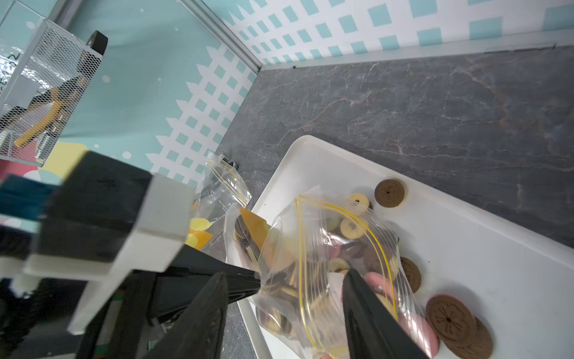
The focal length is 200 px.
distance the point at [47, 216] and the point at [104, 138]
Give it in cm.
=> about 64.8 centimetres
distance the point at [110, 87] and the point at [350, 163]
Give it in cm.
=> about 63.5 centimetres
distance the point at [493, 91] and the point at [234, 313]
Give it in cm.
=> about 43.3 centimetres
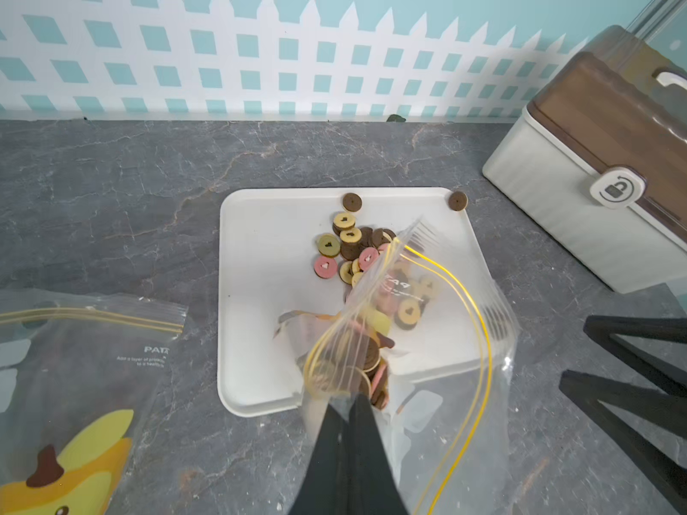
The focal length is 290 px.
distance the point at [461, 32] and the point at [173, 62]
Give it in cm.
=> about 46.8 centimetres
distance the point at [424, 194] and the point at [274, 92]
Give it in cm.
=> about 30.9 centimetres
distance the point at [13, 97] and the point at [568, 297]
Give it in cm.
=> about 86.9 centimetres
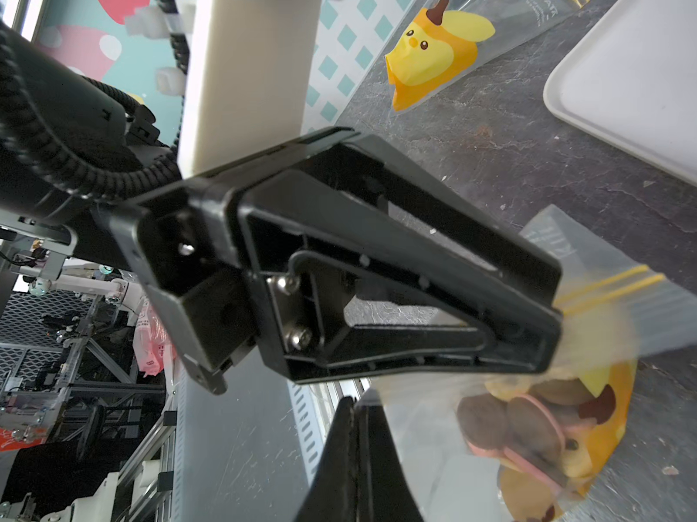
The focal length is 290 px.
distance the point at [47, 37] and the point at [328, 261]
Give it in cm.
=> about 63.6 centimetres
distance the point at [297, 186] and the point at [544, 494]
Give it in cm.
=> about 19.4 centimetres
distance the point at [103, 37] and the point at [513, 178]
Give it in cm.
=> about 61.0 centimetres
